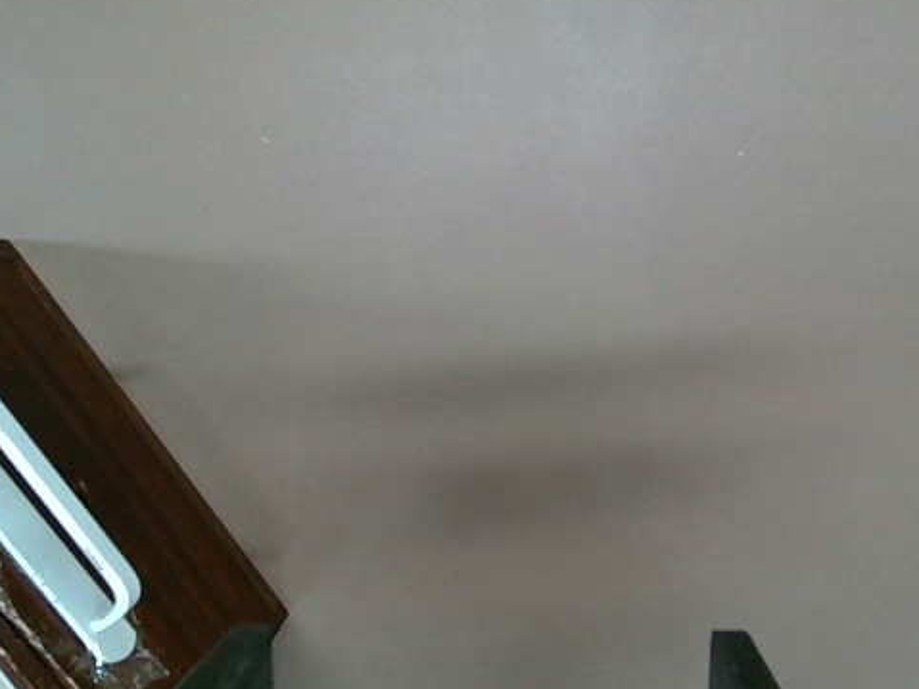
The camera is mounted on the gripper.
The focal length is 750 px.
jaw tip to the white bar loop handle distance: 14.6 in
